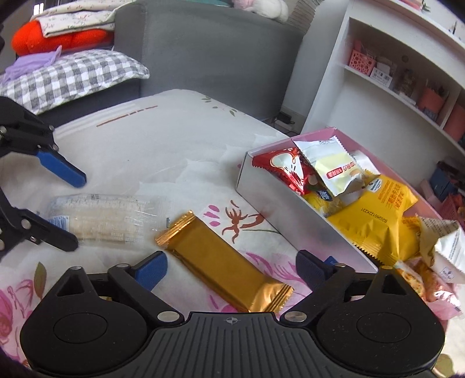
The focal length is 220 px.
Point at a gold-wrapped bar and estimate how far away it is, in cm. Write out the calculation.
Pixel: (224, 262)
Opposite edges: (208, 287), (236, 250)
Size in pixels = √((236 − 208)² + (287 − 250)²) = 46 px
Real size ≈ 3.4 cm
Depth = focal length × real size / size in pixels = 220 × 3.4 / 46 = 16.3 cm
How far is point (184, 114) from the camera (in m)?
0.313
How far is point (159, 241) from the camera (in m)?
0.158
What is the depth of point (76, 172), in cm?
16.8
